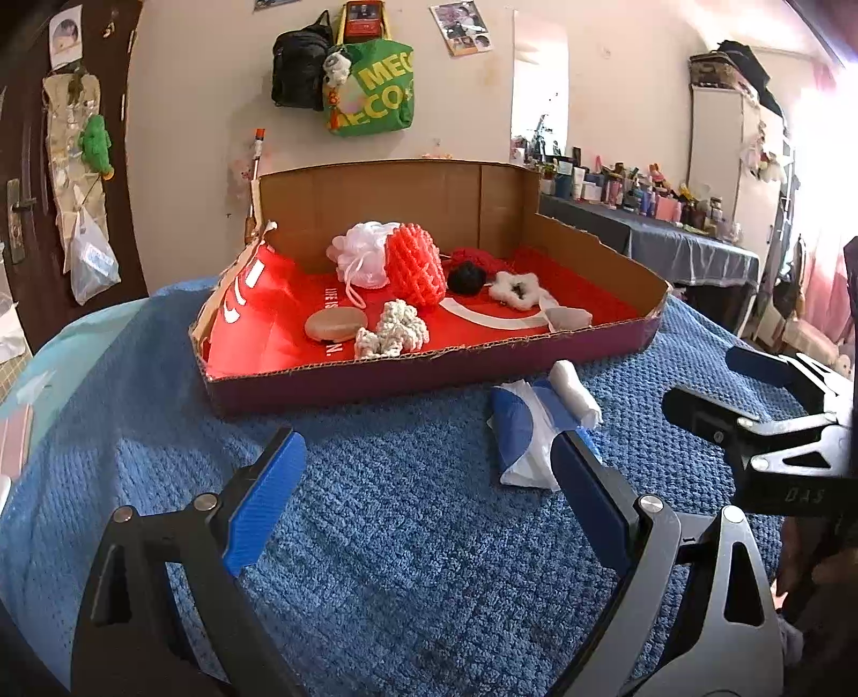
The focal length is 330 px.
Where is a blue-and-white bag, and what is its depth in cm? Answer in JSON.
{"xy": [518, 435], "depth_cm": 16.8}
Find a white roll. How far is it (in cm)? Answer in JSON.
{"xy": [577, 392], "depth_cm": 18.1}
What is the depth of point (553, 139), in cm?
124.6
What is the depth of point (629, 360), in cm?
25.5
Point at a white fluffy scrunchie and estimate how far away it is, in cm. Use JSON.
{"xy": [515, 290], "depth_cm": 35.4}
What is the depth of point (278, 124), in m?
0.993
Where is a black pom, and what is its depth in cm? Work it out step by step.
Position in the image: (467, 279)
Edges: (450, 269), (481, 289)
Apparent size = sqrt((481 - 450)^2 + (289 - 269)^2) = 37 px
Real size: about 3.9 cm
Depth = focal length * real size / apparent size = 330 * 3.9 / 37 = 34.8 cm
